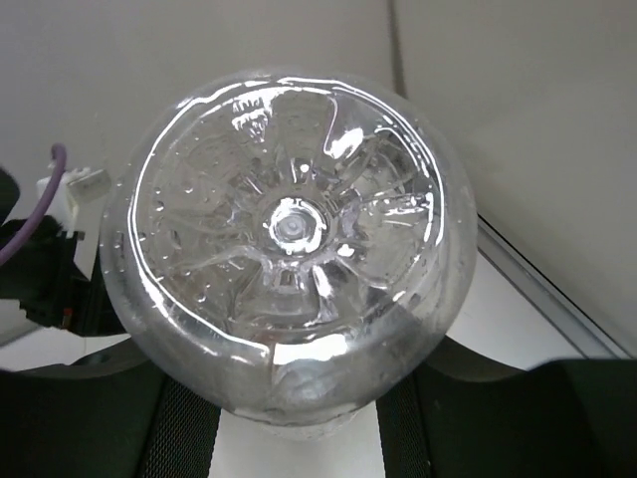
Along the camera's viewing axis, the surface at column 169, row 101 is 0.60 m out.
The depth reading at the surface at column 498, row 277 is 0.59 m.
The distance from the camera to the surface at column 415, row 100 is 0.70 m.
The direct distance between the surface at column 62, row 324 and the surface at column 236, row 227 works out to 0.33 m.
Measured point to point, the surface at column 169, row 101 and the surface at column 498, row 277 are 0.57 m apart.
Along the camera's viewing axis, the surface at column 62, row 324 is 0.35 m out.
